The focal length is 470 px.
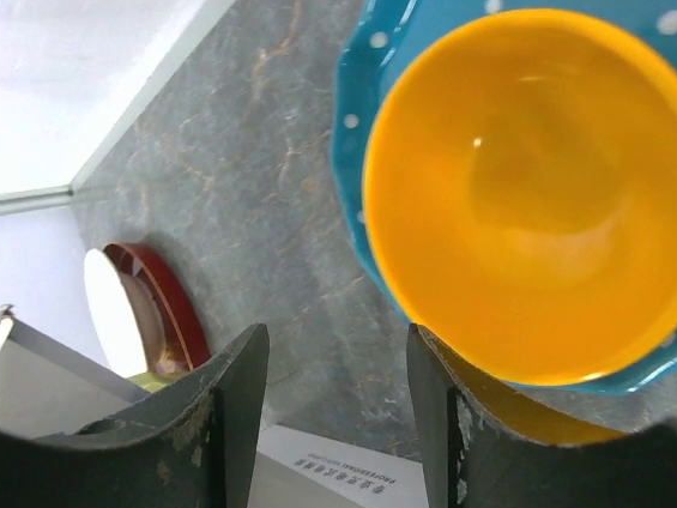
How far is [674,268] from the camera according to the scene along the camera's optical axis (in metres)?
0.117

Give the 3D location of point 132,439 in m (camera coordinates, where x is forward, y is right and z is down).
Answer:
(0.063, -0.028, 0.025)

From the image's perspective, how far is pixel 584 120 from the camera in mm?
153

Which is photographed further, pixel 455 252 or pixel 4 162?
pixel 4 162

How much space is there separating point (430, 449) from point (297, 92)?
0.812ft

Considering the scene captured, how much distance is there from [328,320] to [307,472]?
0.352ft

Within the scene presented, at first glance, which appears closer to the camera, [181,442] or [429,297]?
[181,442]

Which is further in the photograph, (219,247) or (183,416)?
(219,247)

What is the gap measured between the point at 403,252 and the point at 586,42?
0.092 m

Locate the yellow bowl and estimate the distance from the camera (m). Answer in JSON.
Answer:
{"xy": [538, 183], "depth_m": 0.168}

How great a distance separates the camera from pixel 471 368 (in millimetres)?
103

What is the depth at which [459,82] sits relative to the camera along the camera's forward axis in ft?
0.506

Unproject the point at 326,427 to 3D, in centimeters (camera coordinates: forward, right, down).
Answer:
(37.2, -0.9, 13.9)

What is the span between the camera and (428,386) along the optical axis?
0.358 feet

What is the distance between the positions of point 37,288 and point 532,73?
86.8cm

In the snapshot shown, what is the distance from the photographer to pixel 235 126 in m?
0.362

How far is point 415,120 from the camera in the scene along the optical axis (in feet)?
0.542

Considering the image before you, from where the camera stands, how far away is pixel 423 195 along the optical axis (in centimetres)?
18.0
